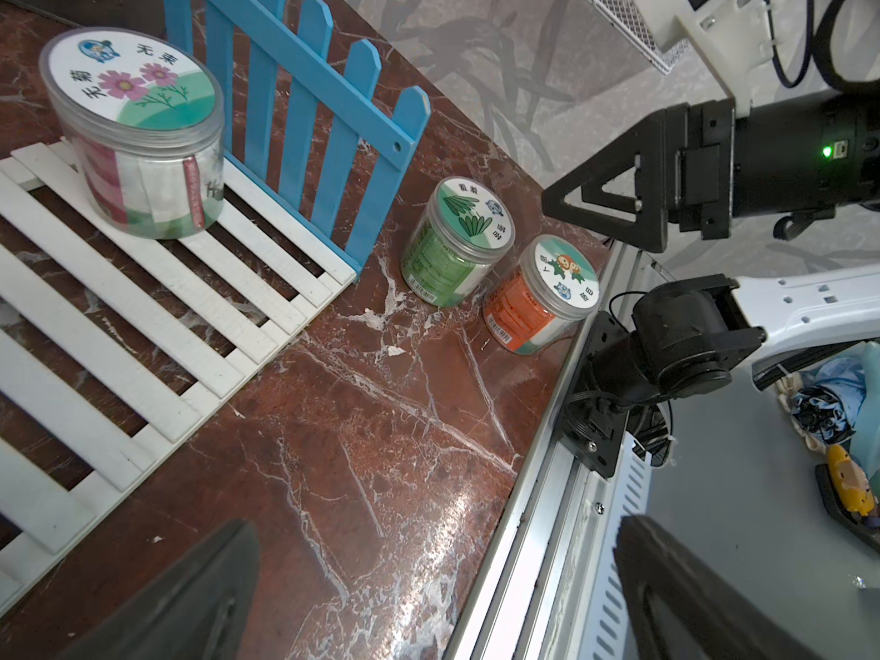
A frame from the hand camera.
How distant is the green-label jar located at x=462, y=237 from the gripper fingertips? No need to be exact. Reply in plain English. 0.25 m in a straight line.
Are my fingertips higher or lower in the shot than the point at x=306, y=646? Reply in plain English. In the shot, the fingertips appear higher than the point at x=306, y=646.
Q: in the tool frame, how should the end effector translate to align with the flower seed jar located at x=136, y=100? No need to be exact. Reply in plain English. The offset is 0.17 m to the left and 0.10 m up.
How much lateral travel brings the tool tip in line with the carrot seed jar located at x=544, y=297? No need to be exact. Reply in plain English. Roughly 0.10 m to the right for the carrot seed jar located at x=544, y=297.
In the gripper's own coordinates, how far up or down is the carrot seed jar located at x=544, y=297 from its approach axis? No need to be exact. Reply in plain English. The gripper's vertical error to the carrot seed jar located at x=544, y=297, expressed in its own frame, is 0.04 m down.
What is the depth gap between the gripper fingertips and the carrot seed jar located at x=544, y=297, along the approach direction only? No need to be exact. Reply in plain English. Roughly 0.24 m ahead of the tips.
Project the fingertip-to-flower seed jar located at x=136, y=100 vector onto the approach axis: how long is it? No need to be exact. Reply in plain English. That'd be 0.18 m.
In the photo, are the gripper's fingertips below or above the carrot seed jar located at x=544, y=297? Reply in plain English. The gripper's fingertips appear below the carrot seed jar located at x=544, y=297 in the photo.
